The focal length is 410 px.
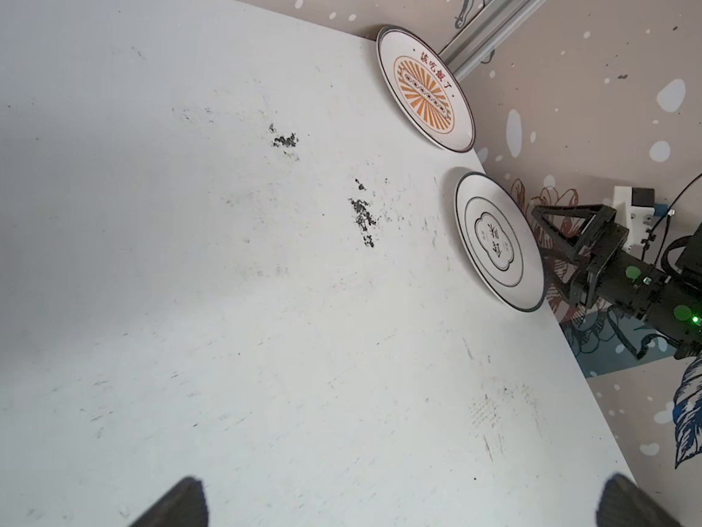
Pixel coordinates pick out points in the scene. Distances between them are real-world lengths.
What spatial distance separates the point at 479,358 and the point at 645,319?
194 millimetres

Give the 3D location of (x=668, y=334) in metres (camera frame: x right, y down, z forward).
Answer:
(0.340, 0.071, 0.401)

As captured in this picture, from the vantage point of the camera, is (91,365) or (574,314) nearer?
(91,365)

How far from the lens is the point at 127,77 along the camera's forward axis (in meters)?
0.294

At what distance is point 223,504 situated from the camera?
0.751ft

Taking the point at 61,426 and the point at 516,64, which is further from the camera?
the point at 516,64

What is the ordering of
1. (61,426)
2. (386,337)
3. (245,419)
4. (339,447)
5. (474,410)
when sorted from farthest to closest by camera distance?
(474,410) → (386,337) → (339,447) → (245,419) → (61,426)

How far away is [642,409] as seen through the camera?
0.546 m

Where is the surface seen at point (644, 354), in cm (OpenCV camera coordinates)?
(41.2, 11.9, 53.0)

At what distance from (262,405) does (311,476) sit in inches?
2.02

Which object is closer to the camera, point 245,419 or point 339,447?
point 245,419

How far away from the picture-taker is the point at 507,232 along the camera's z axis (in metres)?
0.540

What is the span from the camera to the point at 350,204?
14.98 inches

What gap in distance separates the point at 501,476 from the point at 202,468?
26.4cm

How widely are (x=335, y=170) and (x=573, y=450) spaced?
39.7 cm

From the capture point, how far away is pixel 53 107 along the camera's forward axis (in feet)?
0.847

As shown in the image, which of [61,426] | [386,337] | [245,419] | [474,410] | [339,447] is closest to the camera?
[61,426]

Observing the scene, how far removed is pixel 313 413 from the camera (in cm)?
27.9

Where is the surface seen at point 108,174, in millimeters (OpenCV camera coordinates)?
(-140, -49, 261)

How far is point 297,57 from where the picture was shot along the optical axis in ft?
1.364

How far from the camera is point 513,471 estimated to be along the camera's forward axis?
37.3 cm

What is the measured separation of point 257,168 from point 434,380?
222 mm

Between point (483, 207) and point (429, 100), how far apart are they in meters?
0.153
